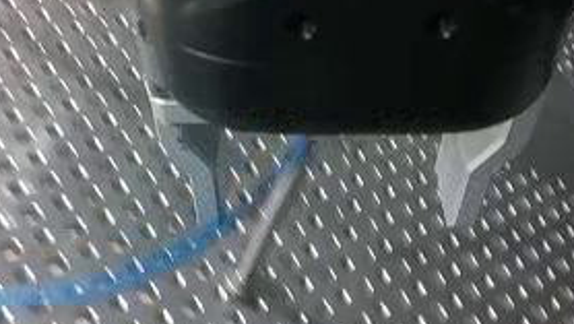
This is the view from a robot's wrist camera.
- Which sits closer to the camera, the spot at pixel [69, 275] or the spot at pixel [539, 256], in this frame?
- the spot at pixel [69, 275]
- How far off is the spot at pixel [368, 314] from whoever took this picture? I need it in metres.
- 0.303 m
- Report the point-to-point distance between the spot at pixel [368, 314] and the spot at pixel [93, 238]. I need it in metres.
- 0.134 m
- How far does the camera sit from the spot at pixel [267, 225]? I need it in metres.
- 0.257 m
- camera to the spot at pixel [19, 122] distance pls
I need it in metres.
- 0.312 m
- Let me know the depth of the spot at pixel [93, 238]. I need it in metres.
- 0.284 m
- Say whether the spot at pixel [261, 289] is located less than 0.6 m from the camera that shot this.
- yes
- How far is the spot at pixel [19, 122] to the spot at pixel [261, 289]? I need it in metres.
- 0.145 m
